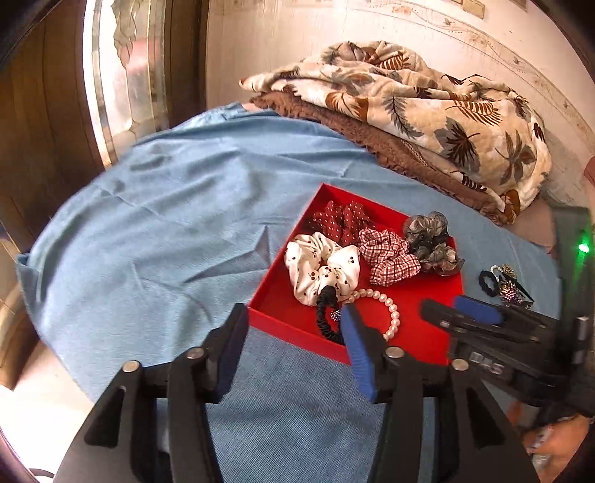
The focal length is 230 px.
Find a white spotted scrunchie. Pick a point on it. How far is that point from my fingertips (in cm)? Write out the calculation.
Where the fingertips would meet: pixel (295, 308), depth ≈ 13.1 cm
White spotted scrunchie: pixel (317, 262), depth ≈ 24.0 cm
Forward = object depth − fingertip depth = 24.0 − 13.1 = 10.9 cm
Right of the fingertips ≈ 2.3 cm
Down from the fingertips ≈ -2.0 cm
Total distance = √(forward² + right² + down²) = √(10.9² + 2.3² + (-2.0)²) = 11.3 cm
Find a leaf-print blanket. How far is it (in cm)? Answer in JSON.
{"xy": [341, 84], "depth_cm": 50.1}
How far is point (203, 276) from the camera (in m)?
0.238
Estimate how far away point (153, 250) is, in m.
0.250
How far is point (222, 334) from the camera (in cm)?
8.9
